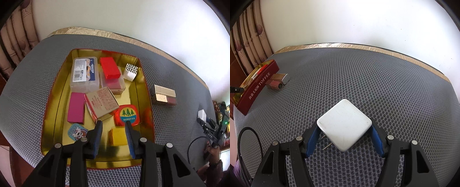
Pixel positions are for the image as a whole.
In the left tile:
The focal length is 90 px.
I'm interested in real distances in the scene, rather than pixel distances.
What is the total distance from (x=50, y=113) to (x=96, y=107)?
3.24 inches

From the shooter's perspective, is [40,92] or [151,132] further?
[40,92]

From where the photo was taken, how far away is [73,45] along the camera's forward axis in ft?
0.845

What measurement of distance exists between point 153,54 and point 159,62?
5.3cm

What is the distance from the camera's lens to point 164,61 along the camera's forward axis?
0.320 metres

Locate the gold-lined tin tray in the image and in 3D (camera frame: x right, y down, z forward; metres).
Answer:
[48,115], at (-0.105, 0.026, 0.114)

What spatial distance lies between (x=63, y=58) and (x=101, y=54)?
0.131 metres

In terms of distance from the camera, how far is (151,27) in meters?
0.295

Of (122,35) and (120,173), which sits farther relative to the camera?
(122,35)

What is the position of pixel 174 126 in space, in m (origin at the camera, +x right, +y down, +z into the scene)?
(0.171, 0.075, 0.194)

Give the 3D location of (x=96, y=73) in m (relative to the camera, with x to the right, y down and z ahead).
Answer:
(-0.035, -0.052, 0.173)

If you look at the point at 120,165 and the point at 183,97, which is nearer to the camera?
the point at 120,165

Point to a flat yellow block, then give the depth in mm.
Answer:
(118,136), 134 mm

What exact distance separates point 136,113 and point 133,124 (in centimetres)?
2.3

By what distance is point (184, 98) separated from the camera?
250 millimetres

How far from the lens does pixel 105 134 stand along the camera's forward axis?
0.526ft

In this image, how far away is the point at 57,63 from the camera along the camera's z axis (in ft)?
0.687

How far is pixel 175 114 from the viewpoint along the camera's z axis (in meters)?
0.211

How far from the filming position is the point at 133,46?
0.317m
